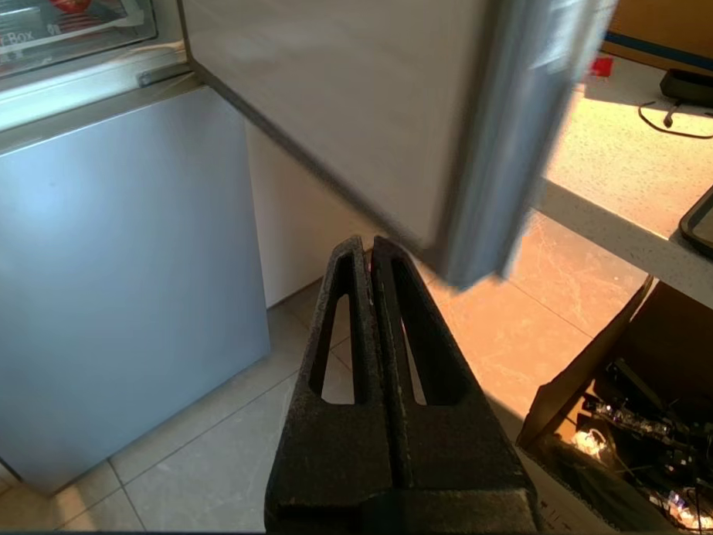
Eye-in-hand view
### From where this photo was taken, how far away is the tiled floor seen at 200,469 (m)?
1.121 m, roughly.

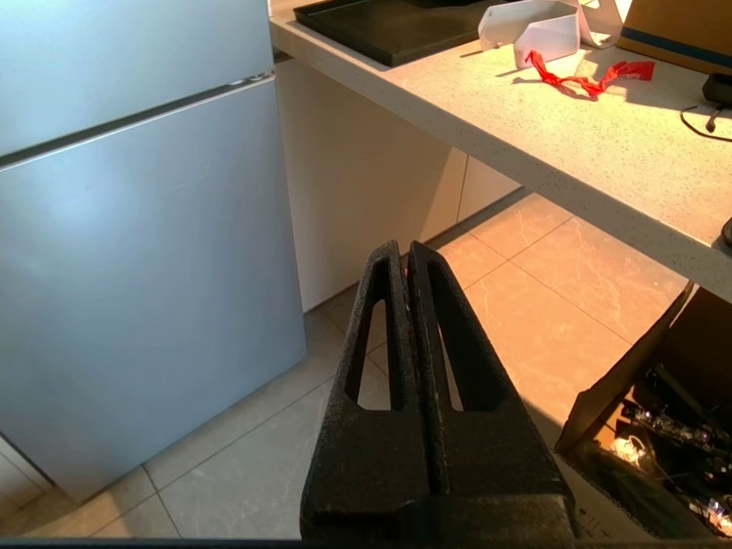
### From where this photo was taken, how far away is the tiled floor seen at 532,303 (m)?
1.498 m, roughly.

